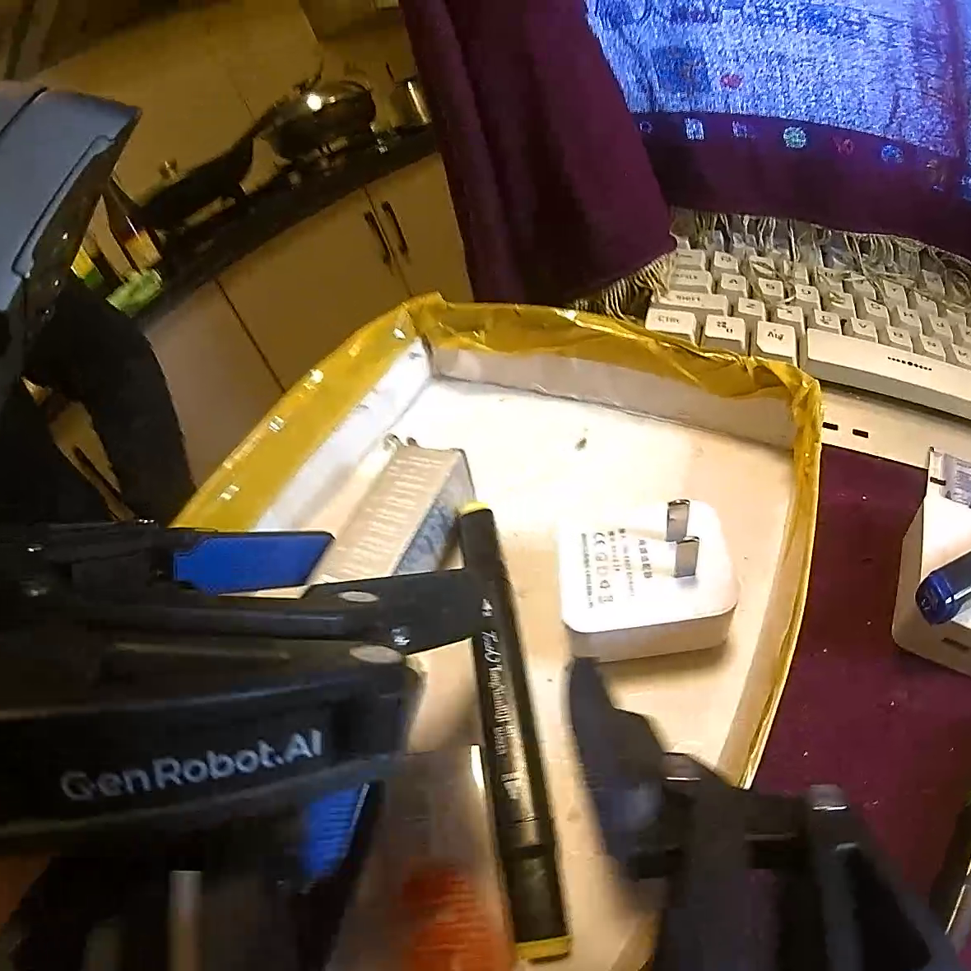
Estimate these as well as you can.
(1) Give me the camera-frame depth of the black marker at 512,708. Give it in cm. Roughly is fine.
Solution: 13 cm
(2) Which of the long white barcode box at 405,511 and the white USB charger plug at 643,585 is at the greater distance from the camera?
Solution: the long white barcode box
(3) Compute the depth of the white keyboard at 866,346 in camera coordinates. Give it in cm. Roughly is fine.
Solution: 16 cm
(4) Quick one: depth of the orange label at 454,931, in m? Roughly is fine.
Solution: 0.10 m
